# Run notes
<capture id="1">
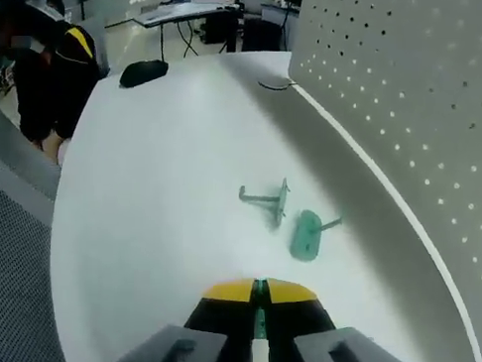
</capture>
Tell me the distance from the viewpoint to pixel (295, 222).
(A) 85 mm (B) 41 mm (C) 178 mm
(C) 178 mm
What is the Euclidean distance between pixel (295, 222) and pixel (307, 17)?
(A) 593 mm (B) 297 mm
(B) 297 mm
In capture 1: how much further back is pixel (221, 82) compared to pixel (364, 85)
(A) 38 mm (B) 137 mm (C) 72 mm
(B) 137 mm
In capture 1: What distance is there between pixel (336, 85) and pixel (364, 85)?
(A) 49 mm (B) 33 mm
(A) 49 mm
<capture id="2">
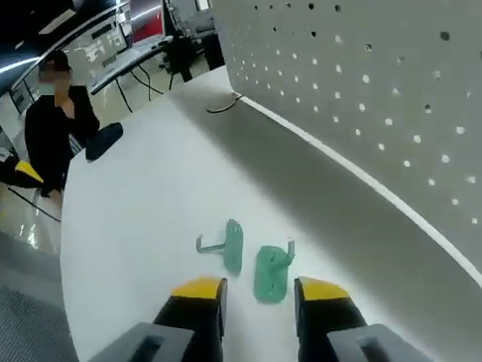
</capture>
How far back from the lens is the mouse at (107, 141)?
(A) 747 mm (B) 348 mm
(B) 348 mm
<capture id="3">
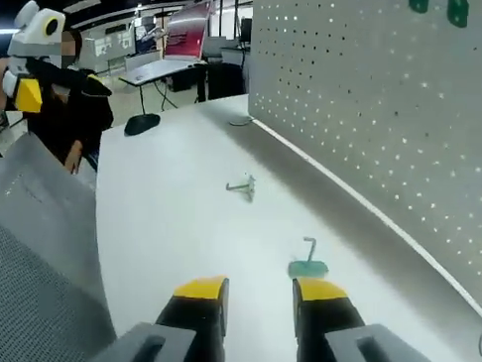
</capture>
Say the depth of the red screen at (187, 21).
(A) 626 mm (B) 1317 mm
(A) 626 mm
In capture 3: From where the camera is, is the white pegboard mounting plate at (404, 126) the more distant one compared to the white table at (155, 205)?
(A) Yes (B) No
(B) No
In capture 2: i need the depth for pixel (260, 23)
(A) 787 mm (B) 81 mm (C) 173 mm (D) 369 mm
(C) 173 mm
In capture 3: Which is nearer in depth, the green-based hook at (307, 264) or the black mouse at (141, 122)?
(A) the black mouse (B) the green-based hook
(B) the green-based hook
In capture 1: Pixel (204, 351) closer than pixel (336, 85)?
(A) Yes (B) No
(A) Yes
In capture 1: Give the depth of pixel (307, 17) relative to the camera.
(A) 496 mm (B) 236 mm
(B) 236 mm
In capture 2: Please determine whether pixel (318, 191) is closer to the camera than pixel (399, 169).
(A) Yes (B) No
(B) No
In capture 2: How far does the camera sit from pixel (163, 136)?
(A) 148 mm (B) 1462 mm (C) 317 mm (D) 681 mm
(C) 317 mm
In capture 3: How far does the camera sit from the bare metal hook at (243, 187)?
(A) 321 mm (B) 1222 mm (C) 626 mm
(A) 321 mm
